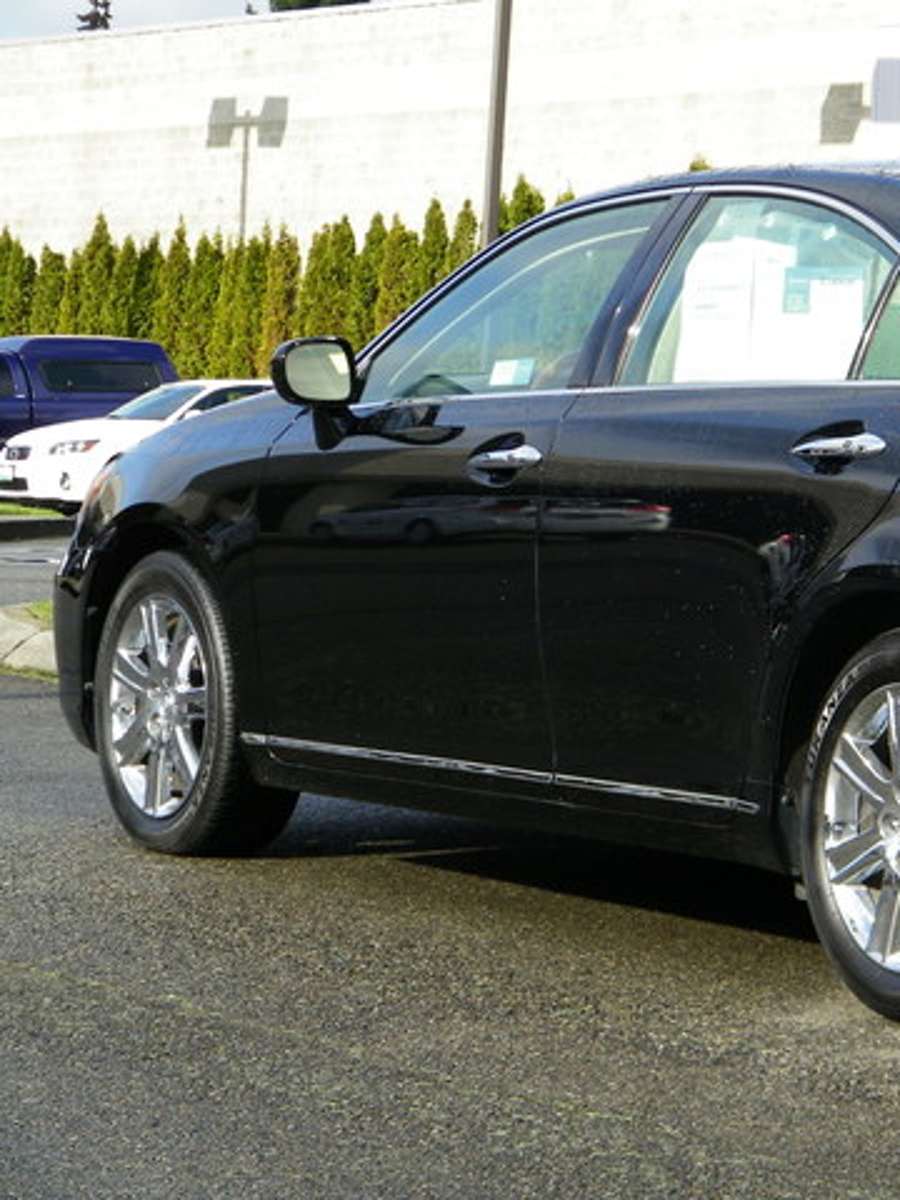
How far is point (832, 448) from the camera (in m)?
7.01
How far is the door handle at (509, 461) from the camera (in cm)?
795.4
